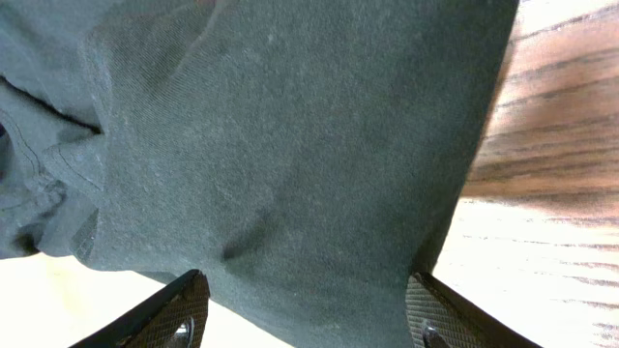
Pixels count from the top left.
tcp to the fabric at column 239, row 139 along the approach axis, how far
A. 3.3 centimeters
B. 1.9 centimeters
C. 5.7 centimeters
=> C
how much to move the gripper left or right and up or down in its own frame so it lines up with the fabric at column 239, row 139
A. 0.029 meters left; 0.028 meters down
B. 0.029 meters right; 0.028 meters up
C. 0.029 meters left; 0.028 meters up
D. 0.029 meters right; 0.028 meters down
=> C
